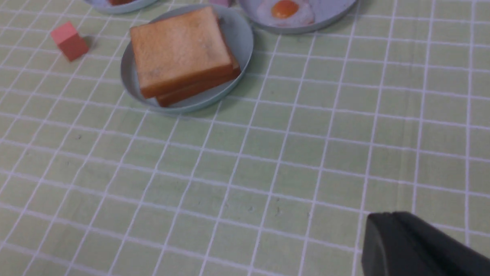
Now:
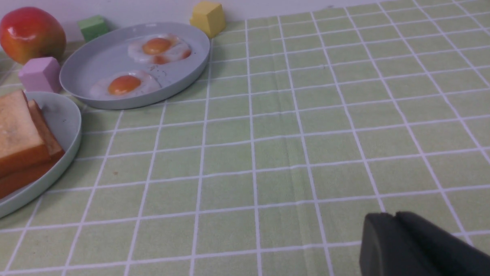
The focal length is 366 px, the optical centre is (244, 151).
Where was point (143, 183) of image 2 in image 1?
[291, 105]
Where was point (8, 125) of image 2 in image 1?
[204, 42]
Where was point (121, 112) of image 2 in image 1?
[279, 36]
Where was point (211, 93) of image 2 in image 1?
[355, 31]
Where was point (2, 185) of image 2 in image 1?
[199, 87]
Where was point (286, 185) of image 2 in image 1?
[399, 132]
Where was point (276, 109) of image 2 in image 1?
[408, 60]
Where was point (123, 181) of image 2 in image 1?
[277, 100]
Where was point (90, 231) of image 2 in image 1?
[254, 133]
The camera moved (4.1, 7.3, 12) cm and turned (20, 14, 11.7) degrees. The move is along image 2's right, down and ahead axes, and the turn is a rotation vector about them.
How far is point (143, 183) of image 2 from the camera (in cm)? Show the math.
Same point in image 1: (291, 105)
Lens distortion: small
Without the rotation = (291, 105) rotated by (-20, -14, -11.7) degrees = (204, 235)
Shift in x = 204 - 143 = 61 px
Pixels from centre = 204 - 244 = -40 px
Depth = (focal length * move right - pixels from centre * move ahead) / shift = (366 * 4.1 - (-40) * 12) / 61 = (1500.6 - (-480)) / 61 = 1980.6 / 61 = 32.5 cm
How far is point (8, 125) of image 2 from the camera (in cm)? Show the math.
Same point in image 1: (204, 42)
Lens distortion: small
Without the rotation = (204, 42) rotated by (-20, -14, -11.7) degrees = (103, 190)
Shift in x = 103 - 8 = 95 px
Pixels from centre = 103 - 244 = -141 px
Depth = (focal length * move right - pixels from centre * move ahead) / shift = (366 * 4.1 - (-141) * 12) / 95 = (1500.6 - (-1692)) / 95 = 3192.6 / 95 = 33.6 cm
